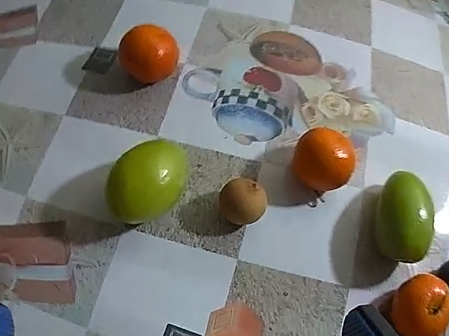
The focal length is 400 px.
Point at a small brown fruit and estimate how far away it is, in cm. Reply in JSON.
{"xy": [240, 198], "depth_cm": 20.2}
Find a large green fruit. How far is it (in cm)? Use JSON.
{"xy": [402, 210], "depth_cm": 18.3}
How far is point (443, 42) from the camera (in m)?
0.263
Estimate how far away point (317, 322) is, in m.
0.194
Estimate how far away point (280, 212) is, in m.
0.220
